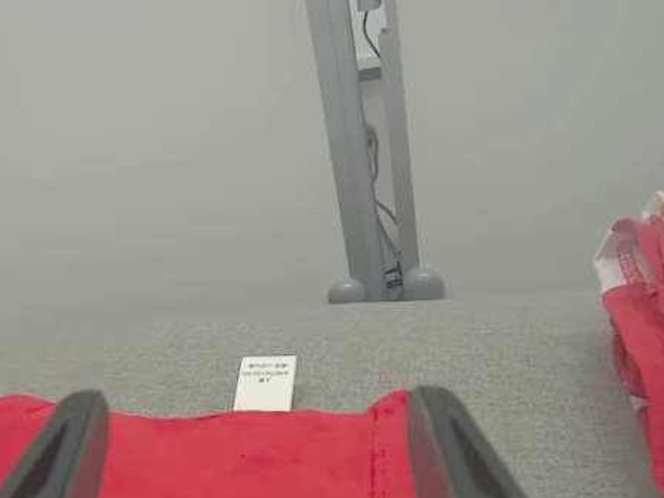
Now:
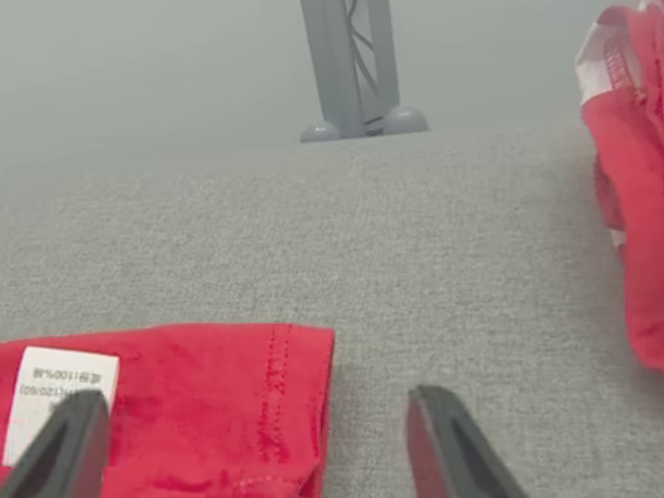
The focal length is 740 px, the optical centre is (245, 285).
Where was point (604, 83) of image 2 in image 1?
[619, 277]
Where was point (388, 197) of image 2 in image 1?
[436, 357]
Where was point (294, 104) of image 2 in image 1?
[325, 262]
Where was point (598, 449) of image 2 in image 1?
out of view
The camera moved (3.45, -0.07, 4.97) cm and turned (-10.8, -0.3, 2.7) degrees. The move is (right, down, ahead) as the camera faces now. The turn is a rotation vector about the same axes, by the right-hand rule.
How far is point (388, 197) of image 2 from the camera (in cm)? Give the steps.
Same point in image 1: (436, 357)
Lens distortion: small
Without the rotation = (436, 357) rotated by (10.8, 0.3, -2.7) degrees = (440, 208)
Shift in x = 440 − 388 = 52 px
Pixels from centre = 440 − 245 = 195 px
Depth = (focal length × move right − pixels from centre × move ahead) / shift = (740 × 3.45 − 195 × 4.97) / 52 = (2553 − 969.15) / 52 = 1583.85 / 52 = 30.5 cm
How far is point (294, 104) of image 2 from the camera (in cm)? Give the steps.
Same point in image 1: (325, 262)
Lens distortion: small
Without the rotation = (325, 262) rotated by (10.8, 0.3, -2.7) degrees = (326, 116)
Shift in x = 326 − 294 = 32 px
Pixels from centre = 326 − 245 = 81 px
Depth = (focal length × move right − pixels from centre × move ahead) / shift = (740 × 3.45 − 81 × 4.97) / 32 = (2553 − 402.57) / 32 = 2150.43 / 32 = 67.2 cm
